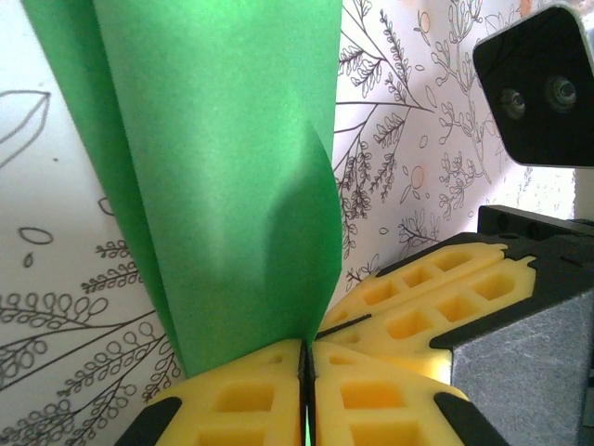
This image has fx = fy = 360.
Relative to the camera, is the paper plane seen at (x=223, y=186) nearer than the surface at (x=386, y=150)? Answer yes or no.
Yes
What's the range from the camera to the surface at (x=20, y=380) (centimeters)?
5.8 centimeters
In terms of distance to the camera, which is greater: the surface at (x=484, y=73) or the surface at (x=547, y=73)?
The surface at (x=484, y=73)
Is the surface at (x=193, y=19) in excess of 3 centimeters from the lens? Answer yes or no.
Yes
Distance between the surface at (x=484, y=73) and the paper plane seen at (x=223, y=186) please
[centimeters]
9.2 centimeters
